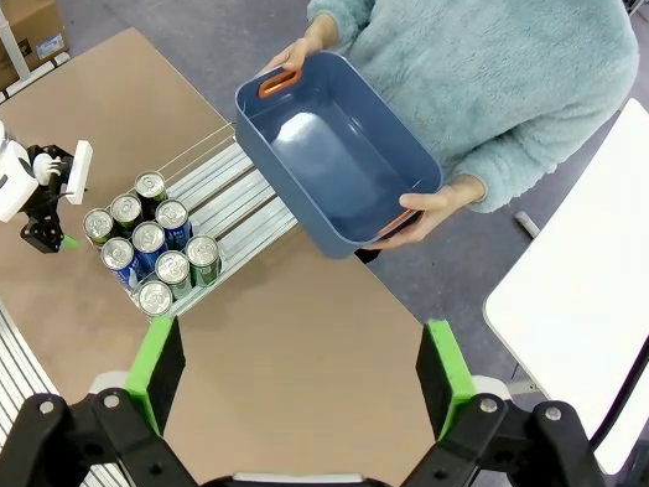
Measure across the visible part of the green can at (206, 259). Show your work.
Physical size ≈ 4.8 cm
Edges: (189, 264), (219, 256)
Apparent size = sqrt((219 - 189)^2 + (264 - 256)^2) = 31 px
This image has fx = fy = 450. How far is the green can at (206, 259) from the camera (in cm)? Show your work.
Distance from the camera = focal length * physical size / apparent size = 450 * 4.8 / 31 = 69.7 cm
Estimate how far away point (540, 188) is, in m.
2.141
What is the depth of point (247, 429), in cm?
69.3
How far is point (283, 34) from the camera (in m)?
2.289
